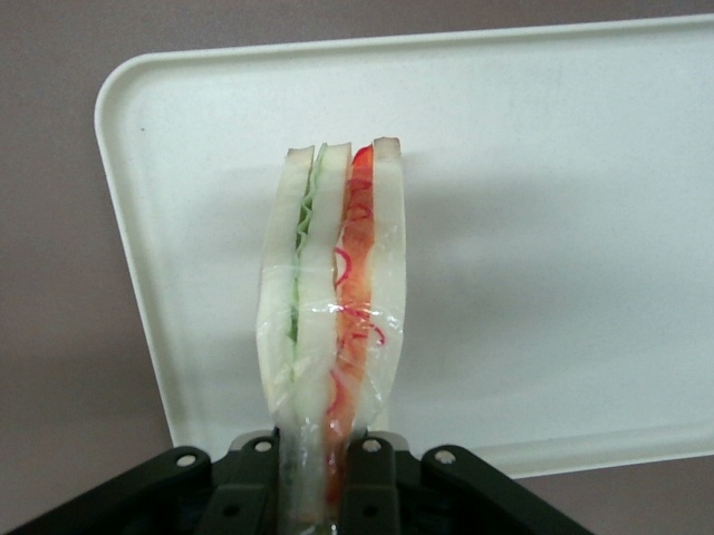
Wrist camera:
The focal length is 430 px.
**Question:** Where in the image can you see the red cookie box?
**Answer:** Red cookie box not visible

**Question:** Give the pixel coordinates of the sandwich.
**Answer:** (331,300)

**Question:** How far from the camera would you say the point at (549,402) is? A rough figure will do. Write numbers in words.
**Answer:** Twenty-eight centimetres

